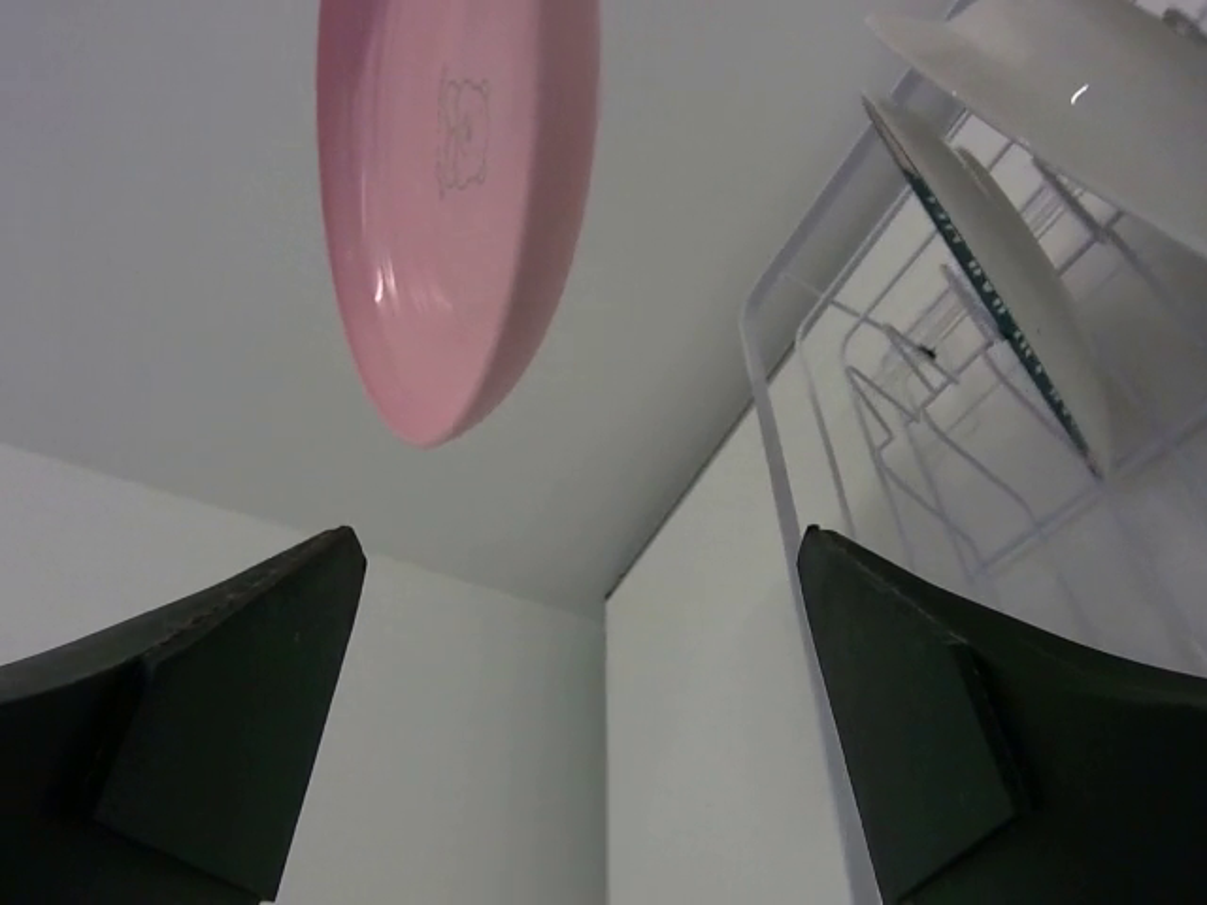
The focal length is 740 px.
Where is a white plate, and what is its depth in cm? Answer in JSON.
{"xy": [987, 221], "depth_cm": 22.0}
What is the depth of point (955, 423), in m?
0.415
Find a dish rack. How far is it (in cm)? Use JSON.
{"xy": [911, 438], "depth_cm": 44.1}
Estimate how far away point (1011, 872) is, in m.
0.075
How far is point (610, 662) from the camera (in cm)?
77.1
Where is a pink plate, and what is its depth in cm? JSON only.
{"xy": [455, 102], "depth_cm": 24.0}
